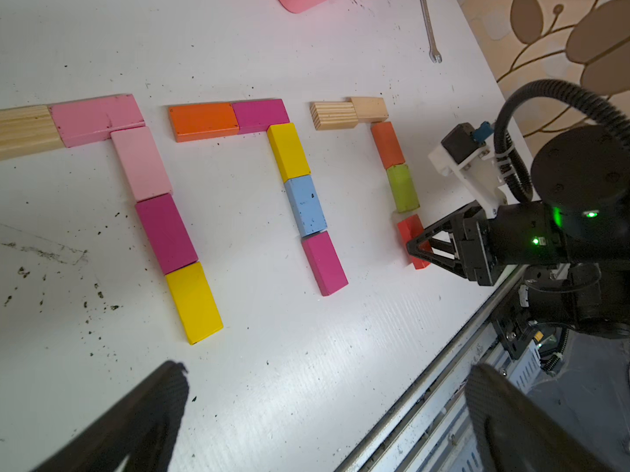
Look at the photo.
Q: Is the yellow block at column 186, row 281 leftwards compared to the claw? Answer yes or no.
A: Yes.
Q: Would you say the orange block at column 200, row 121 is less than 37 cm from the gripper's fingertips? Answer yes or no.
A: Yes.
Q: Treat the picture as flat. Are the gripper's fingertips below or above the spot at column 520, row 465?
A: Above.
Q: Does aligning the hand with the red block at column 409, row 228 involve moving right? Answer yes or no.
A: Yes.
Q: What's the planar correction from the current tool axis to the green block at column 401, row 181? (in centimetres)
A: right 10.0, down 5.6
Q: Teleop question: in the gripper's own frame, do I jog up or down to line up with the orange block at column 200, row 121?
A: up
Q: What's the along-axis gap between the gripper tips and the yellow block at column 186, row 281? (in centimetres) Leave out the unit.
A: 13.1
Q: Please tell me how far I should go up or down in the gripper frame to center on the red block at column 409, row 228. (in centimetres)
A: down 10.7
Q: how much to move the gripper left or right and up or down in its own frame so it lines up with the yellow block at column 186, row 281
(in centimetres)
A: left 11.8, down 7.0
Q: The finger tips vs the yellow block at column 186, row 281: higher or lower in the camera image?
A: Lower.
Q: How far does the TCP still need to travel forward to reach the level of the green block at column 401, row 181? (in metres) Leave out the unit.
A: 0.309
